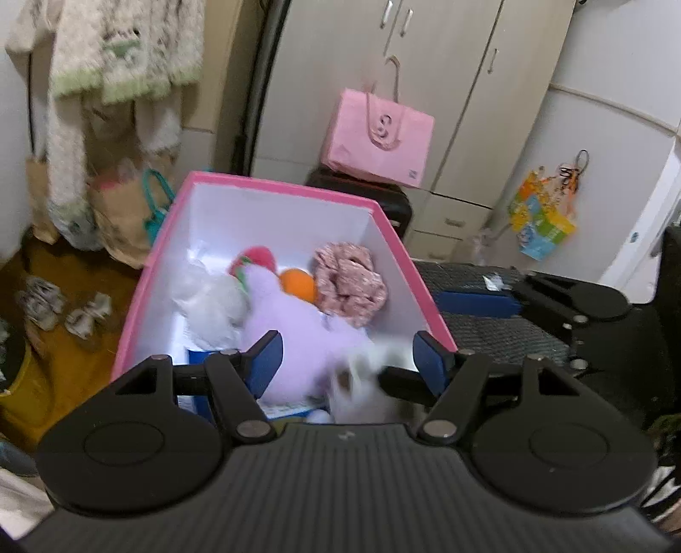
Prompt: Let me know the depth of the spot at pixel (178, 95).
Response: About 89.7 centimetres.

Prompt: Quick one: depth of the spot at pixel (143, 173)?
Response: About 83.8 centimetres.

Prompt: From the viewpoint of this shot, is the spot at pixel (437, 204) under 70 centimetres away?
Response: No.

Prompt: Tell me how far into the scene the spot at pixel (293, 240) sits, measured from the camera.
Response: About 36.0 centimetres.

